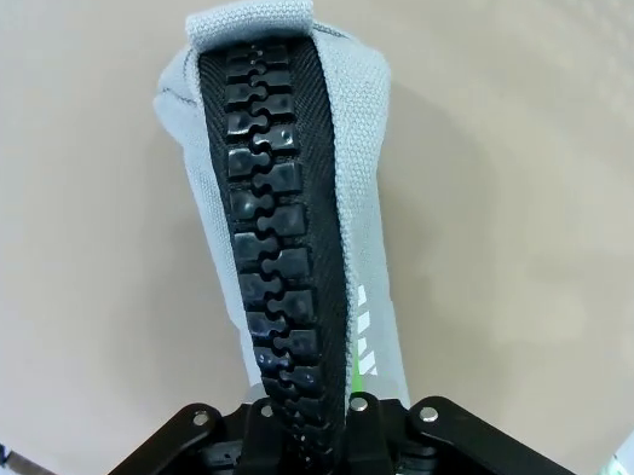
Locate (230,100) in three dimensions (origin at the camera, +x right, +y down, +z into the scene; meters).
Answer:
(-0.016, -0.025, 0.078)

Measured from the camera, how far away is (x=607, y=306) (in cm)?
20.4

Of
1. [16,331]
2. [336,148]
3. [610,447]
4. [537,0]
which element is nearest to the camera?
[336,148]

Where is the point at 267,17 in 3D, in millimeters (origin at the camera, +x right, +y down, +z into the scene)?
(-10, -46, 83)

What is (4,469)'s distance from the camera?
4.134ft

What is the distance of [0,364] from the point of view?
7.89 inches

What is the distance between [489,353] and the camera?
0.680 feet

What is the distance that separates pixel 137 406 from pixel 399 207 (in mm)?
168

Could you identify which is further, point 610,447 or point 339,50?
point 610,447

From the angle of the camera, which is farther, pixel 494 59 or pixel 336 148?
pixel 494 59

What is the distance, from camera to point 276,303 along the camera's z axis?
0.081 meters

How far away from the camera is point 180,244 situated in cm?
18.2

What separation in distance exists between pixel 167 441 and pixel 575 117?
0.656 feet

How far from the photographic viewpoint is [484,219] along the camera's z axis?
184 millimetres

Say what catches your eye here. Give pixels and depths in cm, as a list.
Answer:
- pouch [361, 175]: 9.1 cm

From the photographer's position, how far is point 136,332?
195 millimetres

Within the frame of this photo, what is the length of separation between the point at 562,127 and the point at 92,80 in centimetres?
20.4

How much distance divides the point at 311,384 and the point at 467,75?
13.9 centimetres
